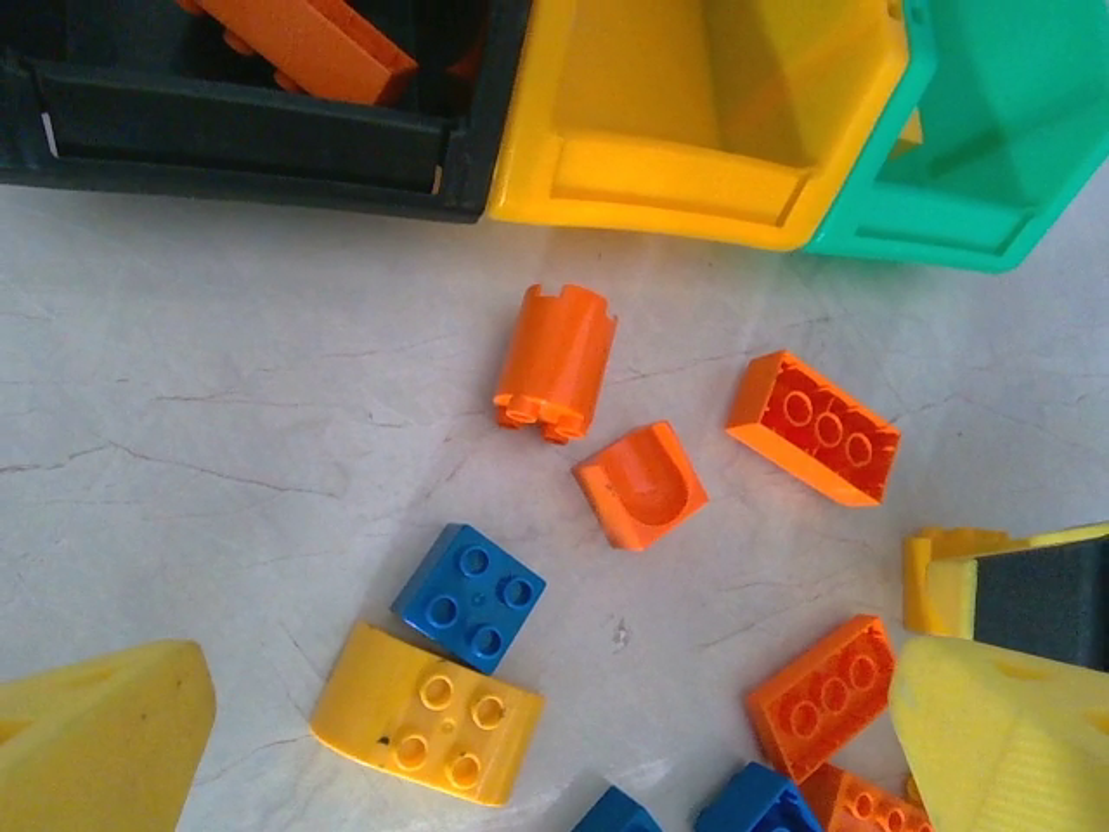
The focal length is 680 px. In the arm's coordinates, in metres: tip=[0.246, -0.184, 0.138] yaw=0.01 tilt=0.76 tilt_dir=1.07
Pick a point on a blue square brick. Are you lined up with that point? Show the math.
Blue square brick: pixel (617, 806)
Spot straight below the gripper: (375, 609)
Error right in the picture ≈ 0.075 m
Error up in the picture ≈ -0.062 m
Picture right, in the arm's axes = (cos(yaw), sin(yaw)) = (cos(0.01), sin(0.01)) = (1.000, 0.010)
Picture up, in the arm's axes = (-sin(yaw), cos(yaw)) = (-0.010, 1.000)
Move = error right · picture right + error up · picture up = 0.075 · (1.000, 0.010) + (-0.062) · (-0.010, 1.000) = (0.076, -0.061) m
New position = tip + move = (0.246, -0.184) + (0.076, -0.061) = (0.322, -0.245) m
Distance to move = √(0.076² + (-0.061)²) = 0.097 m
Lined up (within 0.02 m)? 0.097 ≥ 0.02, so no
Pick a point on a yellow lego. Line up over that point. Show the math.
Yellow lego: pixel (406, 711)
Spot straight below the gripper: (375, 609)
Error right in the picture ≈ 0.006 m
Error up in the picture ≈ -0.025 m
Picture right, in the arm's axes = (cos(yaw), sin(yaw)) = (cos(0.01), sin(0.01)) = (1.000, 0.010)
Picture up, in the arm's axes = (-sin(yaw), cos(yaw)) = (-0.010, 1.000)
Move = error right · picture right + error up · picture up = 0.006 · (1.000, 0.010) + (-0.025) · (-0.010, 1.000) = (0.006, -0.025) m
New position = tip + move = (0.246, -0.184) + (0.006, -0.025) = (0.252, -0.209) m
Distance to move = √(0.006² + (-0.025)²) = 0.026 m
Lined up to begin with (within 0.02 m)? 0.026 ≥ 0.02, so no
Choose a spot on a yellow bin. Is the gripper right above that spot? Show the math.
Yellow bin: pixel (714, 120)
Spot straight below the gripper: (375, 609)
Error right in the picture ≈ 0.124 m
Error up in the picture ≈ 0.186 m
Picture right, in the arm's axes = (cos(yaw), sin(yaw)) = (cos(0.01), sin(0.01)) = (1.000, 0.010)
Picture up, in the arm's axes = (-sin(yaw), cos(yaw)) = (-0.010, 1.000)
Move = error right · picture right + error up · picture up = 0.124 · (1.000, 0.010) + 0.186 · (-0.010, 1.000) = (0.122, 0.187) m
New position = tip + move = (0.246, -0.184) + (0.122, 0.187) = (0.368, 0.003) m
Distance to move = √(0.122² + 0.187²) = 0.223 m
Lined up (within 0.02 m)? 0.223 ≥ 0.02, so no
